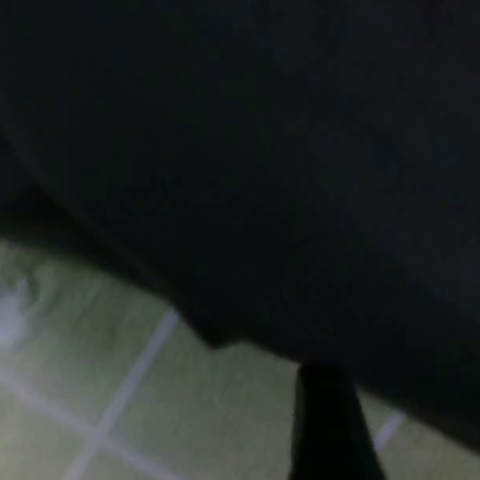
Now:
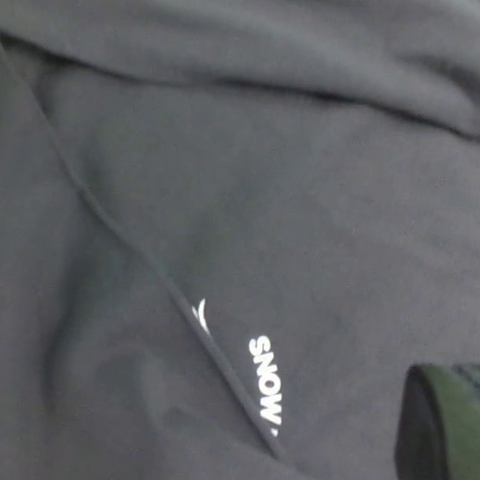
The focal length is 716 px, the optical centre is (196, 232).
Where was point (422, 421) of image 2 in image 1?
on the gripper
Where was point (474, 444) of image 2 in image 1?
on the gripper
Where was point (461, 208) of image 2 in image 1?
out of view
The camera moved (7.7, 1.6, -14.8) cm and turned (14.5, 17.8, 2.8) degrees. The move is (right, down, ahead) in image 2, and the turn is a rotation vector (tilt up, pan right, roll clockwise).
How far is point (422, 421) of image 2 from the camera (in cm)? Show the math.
Same point in image 1: it moves with the camera, so can't triangulate
Depth ≈ 9.4 cm
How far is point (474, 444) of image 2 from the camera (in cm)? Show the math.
Same point in image 1: it moves with the camera, so can't triangulate
Depth ≈ 8.6 cm
